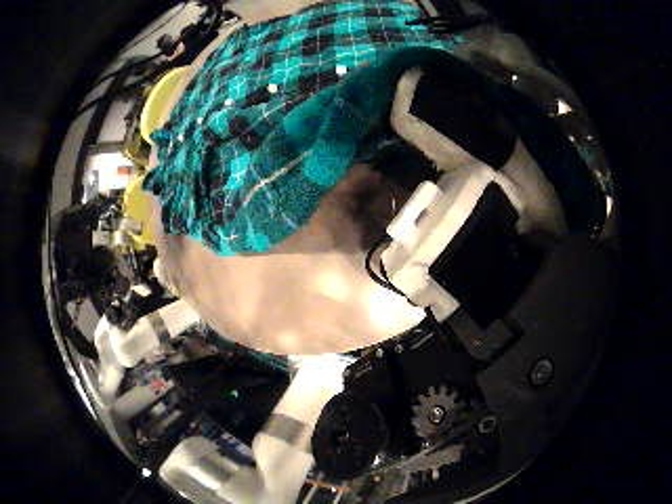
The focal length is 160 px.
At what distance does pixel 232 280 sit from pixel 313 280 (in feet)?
0.446

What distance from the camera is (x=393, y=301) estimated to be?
14.1 cm

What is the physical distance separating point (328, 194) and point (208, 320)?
353 millimetres

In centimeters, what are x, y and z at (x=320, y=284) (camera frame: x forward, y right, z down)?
(16.2, -1.1, 3.8)

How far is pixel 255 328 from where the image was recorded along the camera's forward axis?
214mm

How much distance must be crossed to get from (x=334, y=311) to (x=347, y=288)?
0.032 m

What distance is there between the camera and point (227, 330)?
246 mm

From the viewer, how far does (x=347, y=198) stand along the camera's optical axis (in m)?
0.137

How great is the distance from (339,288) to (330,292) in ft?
0.036

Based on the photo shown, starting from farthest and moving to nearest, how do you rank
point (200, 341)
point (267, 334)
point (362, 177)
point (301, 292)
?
point (200, 341) → point (267, 334) → point (301, 292) → point (362, 177)

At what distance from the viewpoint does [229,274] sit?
0.206 metres

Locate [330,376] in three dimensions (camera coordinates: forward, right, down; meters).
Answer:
(0.248, 0.000, 0.245)

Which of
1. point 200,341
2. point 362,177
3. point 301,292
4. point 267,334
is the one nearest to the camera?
point 362,177

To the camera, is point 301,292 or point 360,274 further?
point 301,292

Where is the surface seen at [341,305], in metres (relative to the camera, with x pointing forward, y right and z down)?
(0.159, 0.011, 0.060)

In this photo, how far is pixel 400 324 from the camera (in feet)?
0.470

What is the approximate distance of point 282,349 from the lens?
8.05 inches

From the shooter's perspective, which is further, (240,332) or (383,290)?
(240,332)

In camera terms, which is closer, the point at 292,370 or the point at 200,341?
the point at 292,370

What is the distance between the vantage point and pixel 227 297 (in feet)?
0.722

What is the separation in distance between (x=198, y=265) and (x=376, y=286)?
0.981ft

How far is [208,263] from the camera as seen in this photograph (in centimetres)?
22.0

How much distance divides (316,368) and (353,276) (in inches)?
9.36
